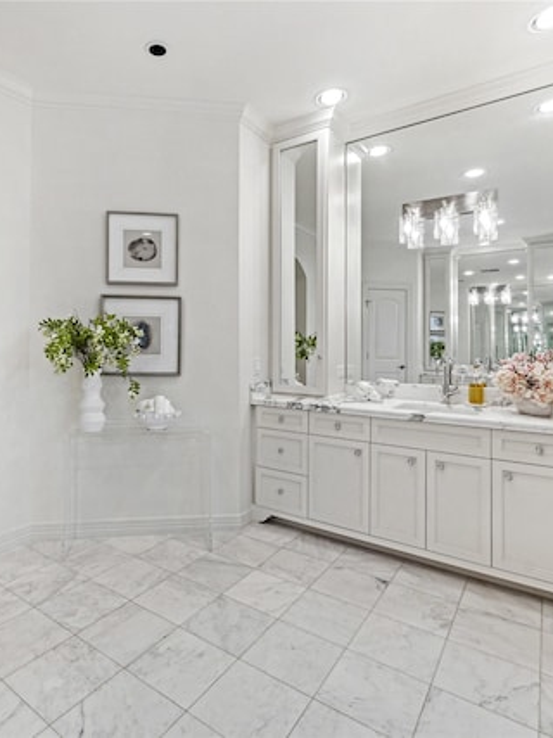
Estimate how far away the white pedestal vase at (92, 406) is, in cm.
274.8
